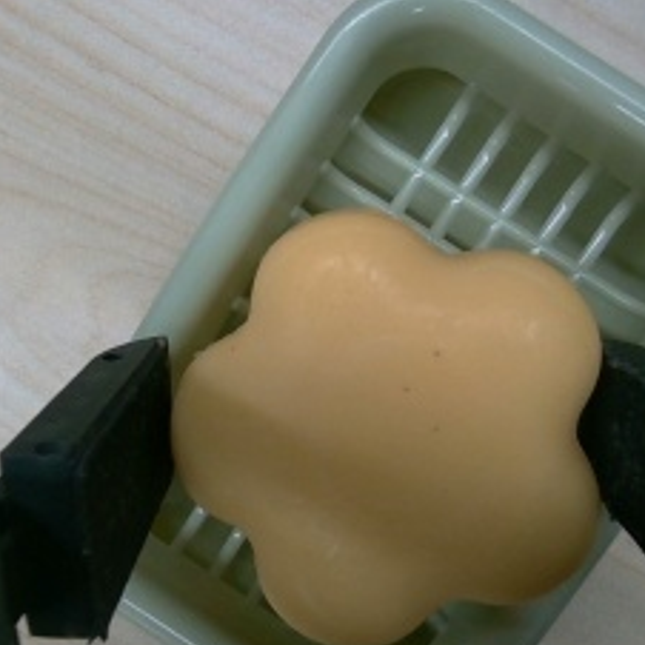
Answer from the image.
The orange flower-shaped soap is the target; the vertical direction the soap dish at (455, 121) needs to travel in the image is down.
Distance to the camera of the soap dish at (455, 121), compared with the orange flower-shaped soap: farther.
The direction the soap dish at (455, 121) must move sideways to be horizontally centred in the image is left.
